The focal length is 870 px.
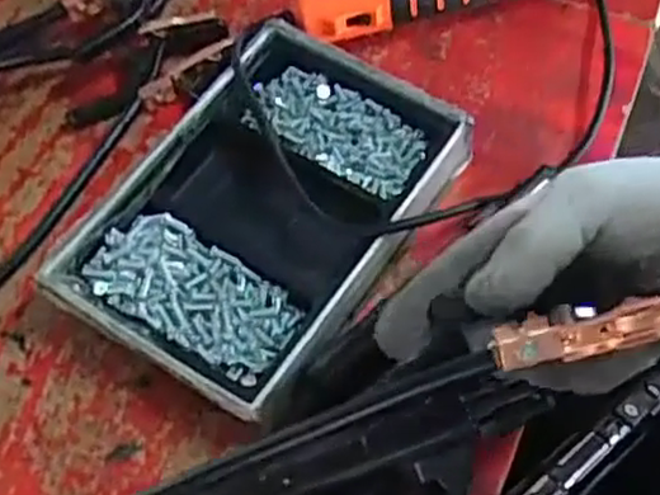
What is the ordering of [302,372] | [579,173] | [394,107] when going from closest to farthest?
[579,173], [302,372], [394,107]

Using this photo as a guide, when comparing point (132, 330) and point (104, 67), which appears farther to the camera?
point (104, 67)

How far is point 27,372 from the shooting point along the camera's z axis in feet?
1.717

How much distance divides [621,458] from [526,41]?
0.293m

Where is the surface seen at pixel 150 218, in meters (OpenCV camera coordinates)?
(-0.103, -0.017, 0.523)

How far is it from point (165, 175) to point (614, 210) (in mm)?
287

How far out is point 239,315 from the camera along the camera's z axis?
502 millimetres

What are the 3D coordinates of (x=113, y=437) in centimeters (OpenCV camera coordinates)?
(-11.7, 10.4, 49.9)

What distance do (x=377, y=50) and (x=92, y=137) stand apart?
0.201 metres

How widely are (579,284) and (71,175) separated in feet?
1.196

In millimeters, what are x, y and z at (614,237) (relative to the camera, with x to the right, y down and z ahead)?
(119, -4, 350)

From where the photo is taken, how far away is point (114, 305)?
19.74 inches

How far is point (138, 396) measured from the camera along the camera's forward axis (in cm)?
51.1

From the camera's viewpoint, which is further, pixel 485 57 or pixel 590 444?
pixel 485 57

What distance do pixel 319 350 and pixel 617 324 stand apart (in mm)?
193

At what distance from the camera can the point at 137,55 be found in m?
0.609

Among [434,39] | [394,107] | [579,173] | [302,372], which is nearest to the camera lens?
[579,173]

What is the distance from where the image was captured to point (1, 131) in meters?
0.610

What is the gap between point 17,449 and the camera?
0.505 metres

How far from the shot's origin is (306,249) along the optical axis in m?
0.522

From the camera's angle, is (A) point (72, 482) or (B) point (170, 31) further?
(B) point (170, 31)

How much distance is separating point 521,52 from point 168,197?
0.261 meters

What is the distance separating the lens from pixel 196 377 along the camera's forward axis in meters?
0.470
